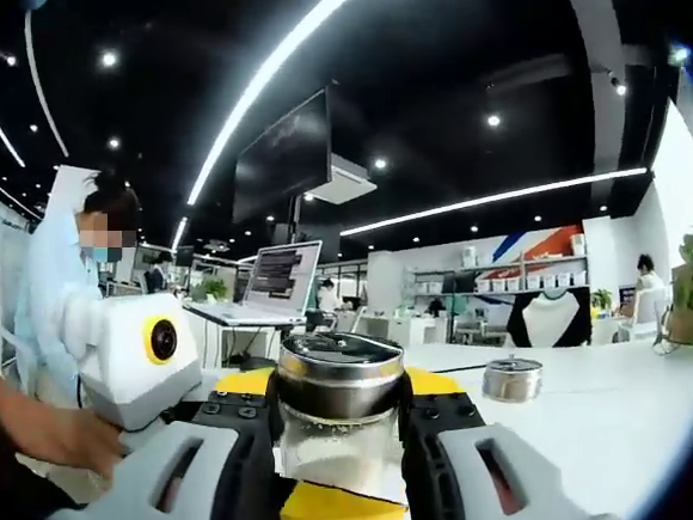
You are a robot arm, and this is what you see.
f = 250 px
I'd like the distance from the camera to pixel <362, 112>. Reply in plain English.
Answer:
It's roughly 2.57 meters from the lens.
I'd like the distance from the camera to pixel <136, 182>. Reply in plain English.
Answer:
It's roughly 3.72 meters from the lens.
I'd like the distance from the camera to pixel <414, 260>. Reply in plain English.
Answer:
It's roughly 5.92 meters from the lens.
I'd like the distance from the camera to pixel <535, 169>. Reply in plain English.
Answer:
It's roughly 2.86 meters from the lens.
I'd like the distance from the camera to pixel <267, 110>. Reply in plain English.
Answer:
It's roughly 2.55 meters from the lens.
I'd like the distance from the camera to pixel <433, 300>. Reply in plain English.
Answer:
It's roughly 5.45 meters from the lens.
Tell me if pixel <404, 300> is beyond 10 meters from the camera.
Answer:
No
